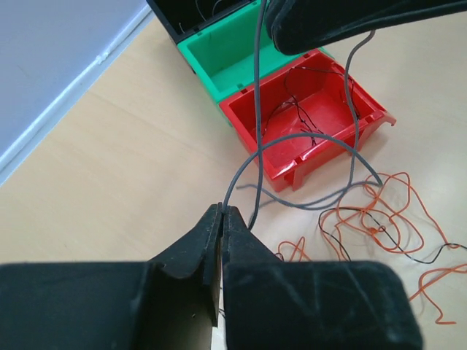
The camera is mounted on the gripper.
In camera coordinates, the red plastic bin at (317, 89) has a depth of 40.7 centimeters.
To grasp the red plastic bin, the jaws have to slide right.
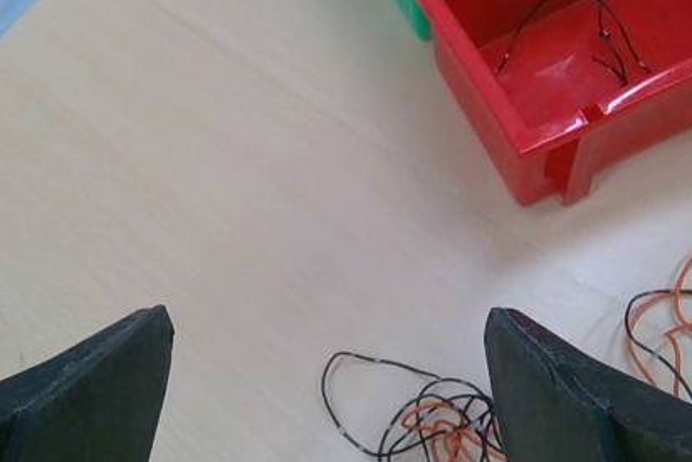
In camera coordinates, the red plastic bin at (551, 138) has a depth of 26.4 centimeters.
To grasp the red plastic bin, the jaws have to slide right.
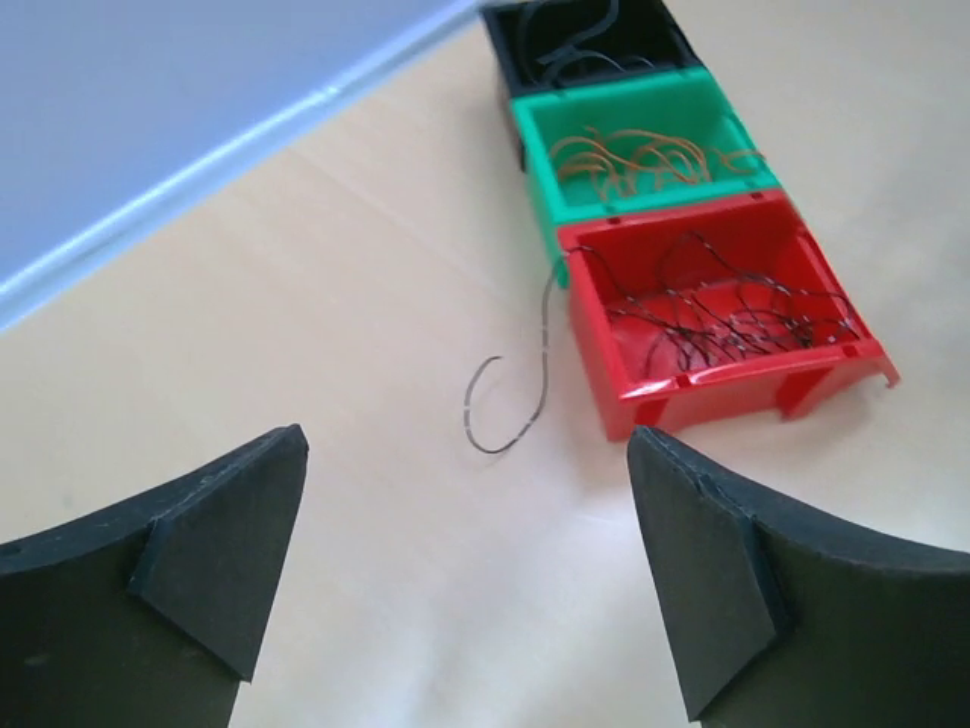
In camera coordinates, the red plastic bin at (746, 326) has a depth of 39.7 centimeters.
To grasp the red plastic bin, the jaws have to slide right.
